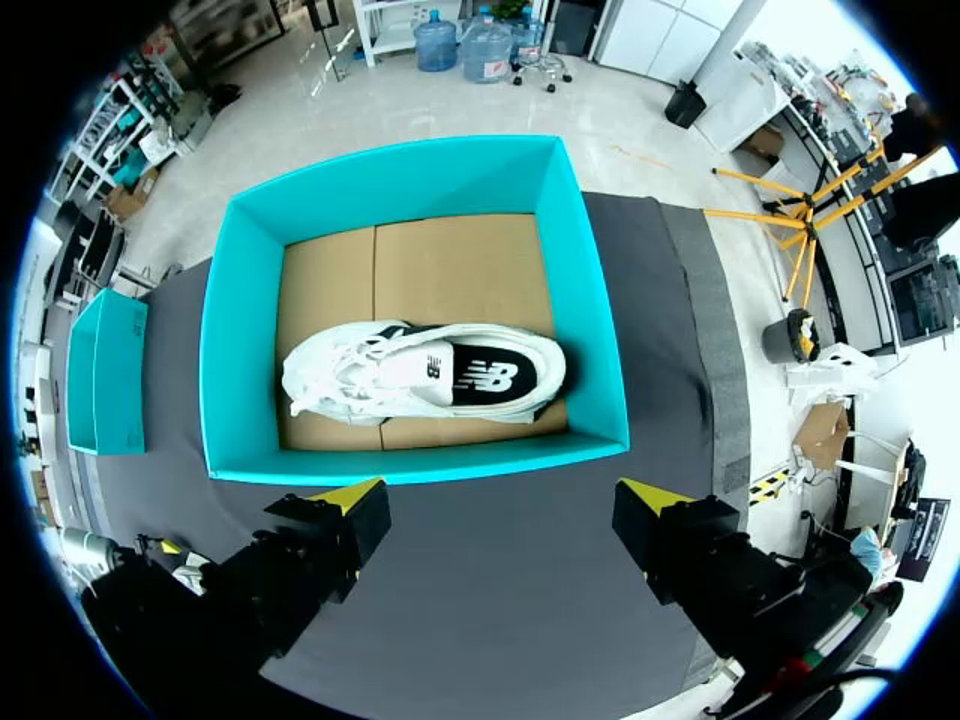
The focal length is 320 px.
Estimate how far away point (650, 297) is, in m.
0.385
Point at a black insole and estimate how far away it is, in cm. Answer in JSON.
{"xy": [491, 375], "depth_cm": 30.2}
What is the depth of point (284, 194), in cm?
24.3
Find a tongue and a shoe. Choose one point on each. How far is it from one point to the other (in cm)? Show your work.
Tongue: at (422, 368), depth ≈ 25.5 cm
Shoe: at (357, 374), depth ≈ 25.5 cm
Gap across the image ≈ 6.0 cm
Depth gap = 25.5 − 25.5 = 0.0 cm
Total distance = √(gap across the image² + depth gap²) = √(6.0² + 0.0²) = 6.0 cm
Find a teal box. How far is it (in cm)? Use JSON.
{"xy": [458, 176], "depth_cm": 29.1}
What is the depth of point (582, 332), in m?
0.277
